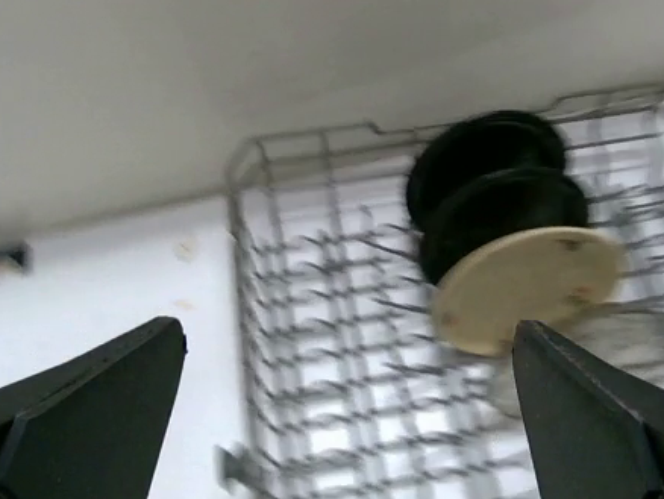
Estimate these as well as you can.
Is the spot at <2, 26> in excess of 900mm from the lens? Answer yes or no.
No
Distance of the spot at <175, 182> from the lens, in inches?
23.5in
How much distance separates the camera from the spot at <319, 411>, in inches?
19.7in
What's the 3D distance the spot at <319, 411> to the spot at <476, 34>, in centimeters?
35.7cm
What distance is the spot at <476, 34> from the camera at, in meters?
0.525m
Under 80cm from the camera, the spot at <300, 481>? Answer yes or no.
Yes
